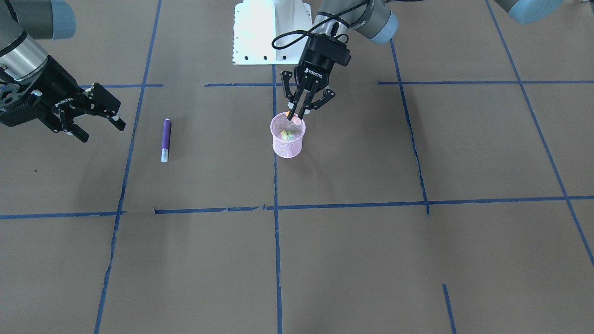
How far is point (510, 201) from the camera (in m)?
0.874
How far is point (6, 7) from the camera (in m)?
0.549
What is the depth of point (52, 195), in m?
0.821
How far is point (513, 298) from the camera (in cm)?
76.6
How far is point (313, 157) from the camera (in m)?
0.897
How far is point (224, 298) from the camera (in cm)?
74.3
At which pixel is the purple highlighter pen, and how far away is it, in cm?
(167, 128), 90.5 cm
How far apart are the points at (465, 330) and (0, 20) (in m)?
1.043
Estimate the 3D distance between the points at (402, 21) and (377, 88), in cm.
31.8
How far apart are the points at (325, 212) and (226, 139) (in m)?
0.348
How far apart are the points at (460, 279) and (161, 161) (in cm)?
82.5
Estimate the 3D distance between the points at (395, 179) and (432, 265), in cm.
23.8
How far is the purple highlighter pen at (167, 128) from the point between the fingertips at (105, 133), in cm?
23.9
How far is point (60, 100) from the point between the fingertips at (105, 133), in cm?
11.7
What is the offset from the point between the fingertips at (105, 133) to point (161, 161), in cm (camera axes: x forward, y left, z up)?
19.9, -3.4, -5.5
